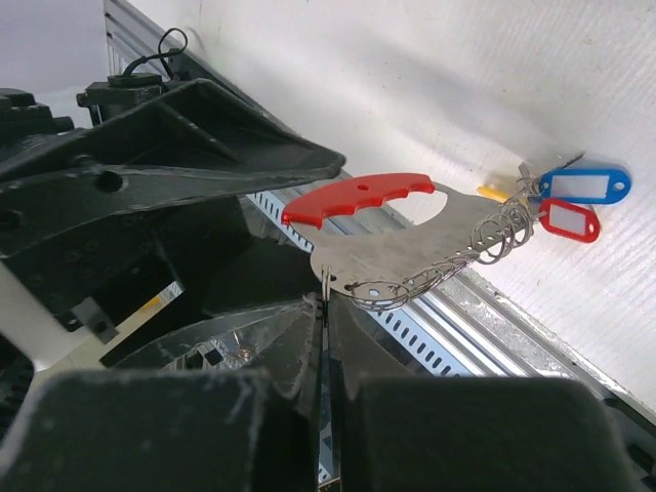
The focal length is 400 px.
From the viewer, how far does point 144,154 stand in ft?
0.518

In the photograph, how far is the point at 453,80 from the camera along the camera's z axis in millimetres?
288

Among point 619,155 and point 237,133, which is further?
point 619,155

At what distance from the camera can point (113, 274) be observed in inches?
6.76

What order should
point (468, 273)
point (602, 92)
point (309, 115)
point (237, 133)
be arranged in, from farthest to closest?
point (309, 115), point (468, 273), point (602, 92), point (237, 133)

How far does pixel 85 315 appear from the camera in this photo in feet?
0.575

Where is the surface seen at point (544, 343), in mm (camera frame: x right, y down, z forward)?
(168, 74, 309)

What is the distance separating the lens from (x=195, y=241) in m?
0.200

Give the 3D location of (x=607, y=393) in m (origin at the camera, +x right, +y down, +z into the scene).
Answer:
(0.024, 0.012, 0.034)

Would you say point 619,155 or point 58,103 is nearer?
point 619,155

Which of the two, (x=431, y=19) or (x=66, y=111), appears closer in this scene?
(x=431, y=19)

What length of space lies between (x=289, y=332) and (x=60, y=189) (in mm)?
92

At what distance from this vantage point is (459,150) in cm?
30.2

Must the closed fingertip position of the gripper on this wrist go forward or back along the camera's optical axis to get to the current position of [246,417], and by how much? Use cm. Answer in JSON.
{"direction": "back", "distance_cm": 11.7}

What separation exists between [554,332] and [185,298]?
26.3cm

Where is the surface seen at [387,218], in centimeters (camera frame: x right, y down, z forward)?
(5.5, -2.8, 37.4)

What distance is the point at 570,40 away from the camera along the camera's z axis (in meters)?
0.233

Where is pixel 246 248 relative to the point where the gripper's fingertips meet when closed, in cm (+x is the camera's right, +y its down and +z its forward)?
(-4.4, -1.8, 7.0)

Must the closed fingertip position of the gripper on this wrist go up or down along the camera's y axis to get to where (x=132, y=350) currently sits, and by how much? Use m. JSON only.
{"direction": "down", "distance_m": 0.028}

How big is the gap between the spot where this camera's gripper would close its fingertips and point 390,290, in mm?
26

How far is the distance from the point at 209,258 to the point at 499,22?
234mm

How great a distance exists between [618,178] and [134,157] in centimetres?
26.2

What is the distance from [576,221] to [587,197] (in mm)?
17

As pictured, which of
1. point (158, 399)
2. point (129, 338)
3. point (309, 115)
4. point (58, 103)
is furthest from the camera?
point (58, 103)

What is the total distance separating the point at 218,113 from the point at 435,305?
271 millimetres

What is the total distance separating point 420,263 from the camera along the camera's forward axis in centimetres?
17.1

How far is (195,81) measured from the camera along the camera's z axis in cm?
17.0
